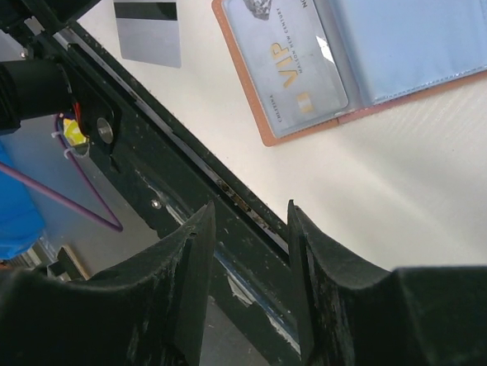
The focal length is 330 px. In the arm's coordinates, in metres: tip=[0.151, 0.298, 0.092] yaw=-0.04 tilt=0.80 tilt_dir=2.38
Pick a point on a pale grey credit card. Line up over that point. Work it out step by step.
Pale grey credit card: at (147, 16)
Spot straight below the gripper: (329, 164)
Offset right in the picture ≈ -0.170 m
Offset up in the picture ≈ 0.093 m
Picture right, in the arm's axes = (cos(yaw), sin(yaw)) = (cos(-0.04), sin(-0.04)) = (0.999, -0.040)
Picture up, in the arm's axes = (-sin(yaw), cos(yaw)) = (0.040, 0.999)
Move = offset right × picture right + offset up × picture up = -0.170 × (0.999, -0.040) + 0.093 × (0.040, 0.999) = (-0.166, 0.100) m
Target = tip + move = (0.151, 0.298) + (-0.166, 0.100) = (-0.015, 0.398) m
Distance to move = √((-0.166)² + 0.100²) = 0.194 m
Lined up before the move (within 0.02 m)? 0.194 ≥ 0.02, so no
